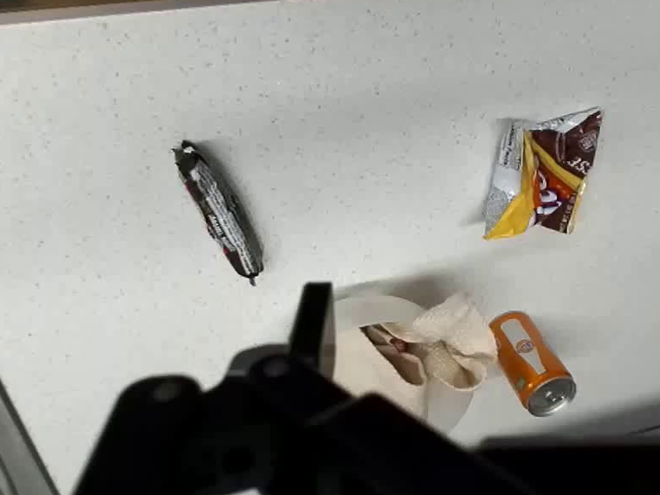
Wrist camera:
Prompt: In this picture, how far from the camera is the towel located at (460, 335)?
Response: 0.542 m

Prompt: Which is the more faraway one, the spot at pixel (54, 467) or the bowl located at (375, 310)?
Response: the spot at pixel (54, 467)

Prompt: Taking 0.8 m as the threshold, is the spot at pixel (418, 335) beyond it from the camera?
Response: no

